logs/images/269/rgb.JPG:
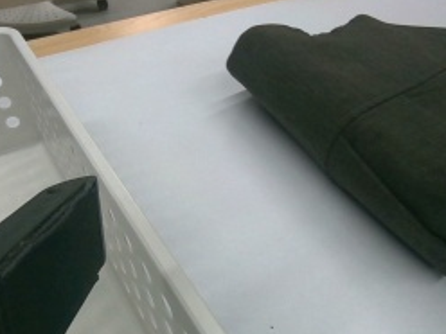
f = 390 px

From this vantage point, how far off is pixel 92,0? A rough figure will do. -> 208cm
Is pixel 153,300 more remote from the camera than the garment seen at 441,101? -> No
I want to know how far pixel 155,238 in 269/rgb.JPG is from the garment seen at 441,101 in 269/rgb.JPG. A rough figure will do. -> 23cm
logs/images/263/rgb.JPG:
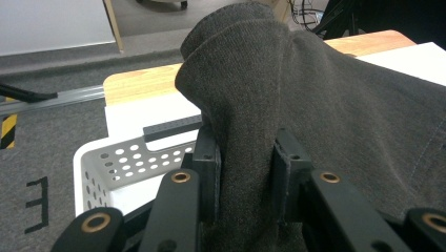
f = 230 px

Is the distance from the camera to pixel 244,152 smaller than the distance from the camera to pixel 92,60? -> Yes
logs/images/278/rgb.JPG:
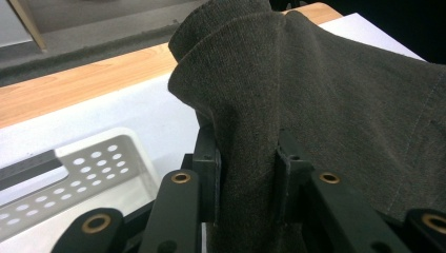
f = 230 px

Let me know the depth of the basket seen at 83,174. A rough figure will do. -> 22cm
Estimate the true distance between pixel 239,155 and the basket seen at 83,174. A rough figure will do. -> 20cm
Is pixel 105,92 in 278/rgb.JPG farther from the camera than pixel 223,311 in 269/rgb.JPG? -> Yes
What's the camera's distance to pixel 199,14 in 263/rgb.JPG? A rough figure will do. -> 176cm
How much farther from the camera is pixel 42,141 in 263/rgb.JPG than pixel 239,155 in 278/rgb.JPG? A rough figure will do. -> 94cm
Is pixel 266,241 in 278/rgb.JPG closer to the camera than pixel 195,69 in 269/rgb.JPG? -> Yes
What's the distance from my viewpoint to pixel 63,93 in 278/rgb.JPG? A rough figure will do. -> 35cm
